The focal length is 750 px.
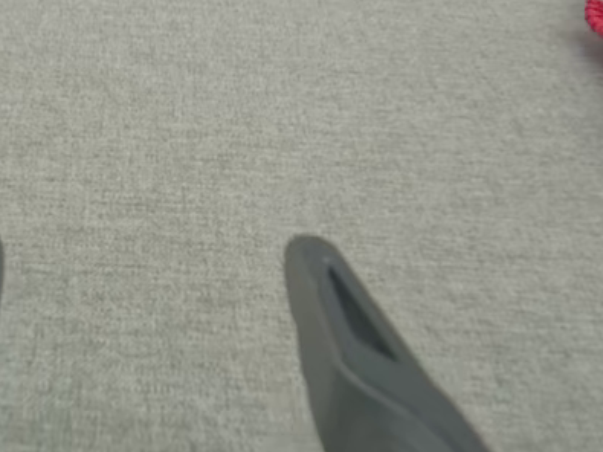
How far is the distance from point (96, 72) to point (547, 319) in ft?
0.441

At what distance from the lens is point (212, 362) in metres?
0.154

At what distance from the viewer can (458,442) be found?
75mm

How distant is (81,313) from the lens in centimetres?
15.5

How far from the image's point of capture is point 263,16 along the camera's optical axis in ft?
0.825

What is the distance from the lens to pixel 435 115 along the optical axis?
22.7 cm

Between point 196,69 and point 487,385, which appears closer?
point 487,385

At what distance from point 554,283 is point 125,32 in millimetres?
141

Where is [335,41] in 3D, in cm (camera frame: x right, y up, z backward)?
(1.0, 6.0, -24.7)

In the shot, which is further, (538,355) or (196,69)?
(196,69)

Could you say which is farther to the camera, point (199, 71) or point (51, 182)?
point (199, 71)

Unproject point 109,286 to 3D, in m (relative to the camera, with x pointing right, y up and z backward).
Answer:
(-0.042, -0.013, -0.161)

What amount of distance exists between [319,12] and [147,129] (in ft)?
0.296

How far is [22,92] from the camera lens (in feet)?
0.655

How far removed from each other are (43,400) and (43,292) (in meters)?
0.026

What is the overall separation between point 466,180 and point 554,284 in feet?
0.118

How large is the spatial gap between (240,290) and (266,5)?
0.415 feet

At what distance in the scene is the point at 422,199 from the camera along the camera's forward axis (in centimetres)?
19.9

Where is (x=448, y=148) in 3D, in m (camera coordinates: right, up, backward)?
(0.039, 0.021, -0.216)

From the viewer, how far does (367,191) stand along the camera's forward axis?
0.648 feet

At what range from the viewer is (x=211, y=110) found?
8.22 inches
